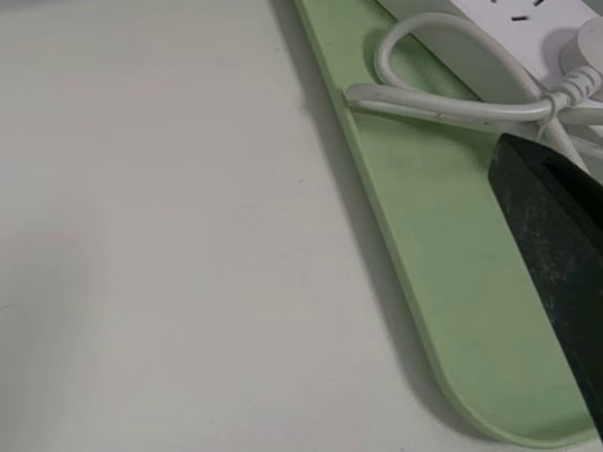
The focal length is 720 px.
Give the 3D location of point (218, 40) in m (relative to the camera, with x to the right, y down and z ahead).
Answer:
(-0.036, -0.080, 0.304)

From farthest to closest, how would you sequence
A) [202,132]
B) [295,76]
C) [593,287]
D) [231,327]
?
[295,76], [202,132], [231,327], [593,287]

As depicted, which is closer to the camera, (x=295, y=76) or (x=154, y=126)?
(x=154, y=126)

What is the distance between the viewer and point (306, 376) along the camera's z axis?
26.6 centimetres

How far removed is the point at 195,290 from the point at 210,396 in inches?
1.50

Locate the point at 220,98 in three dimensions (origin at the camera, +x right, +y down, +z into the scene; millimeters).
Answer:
(-34, -53, 295)

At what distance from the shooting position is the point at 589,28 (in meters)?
0.291

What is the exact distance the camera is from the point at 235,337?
0.864 feet

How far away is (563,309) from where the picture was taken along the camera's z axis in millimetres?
112

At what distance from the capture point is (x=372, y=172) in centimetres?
28.7

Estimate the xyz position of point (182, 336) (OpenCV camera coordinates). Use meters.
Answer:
(-0.043, 0.040, 0.258)

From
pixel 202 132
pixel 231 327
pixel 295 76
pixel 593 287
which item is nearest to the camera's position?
pixel 593 287

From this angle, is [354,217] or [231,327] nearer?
[231,327]

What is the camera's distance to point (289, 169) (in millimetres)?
292

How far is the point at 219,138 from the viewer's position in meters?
0.289

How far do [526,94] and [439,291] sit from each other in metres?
0.081

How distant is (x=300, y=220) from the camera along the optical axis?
0.286 metres

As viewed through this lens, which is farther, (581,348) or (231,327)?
(231,327)

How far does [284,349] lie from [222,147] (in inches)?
3.25

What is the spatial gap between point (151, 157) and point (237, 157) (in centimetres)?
3.4

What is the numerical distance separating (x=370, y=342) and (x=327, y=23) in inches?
5.41

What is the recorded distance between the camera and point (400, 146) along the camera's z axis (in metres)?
0.304
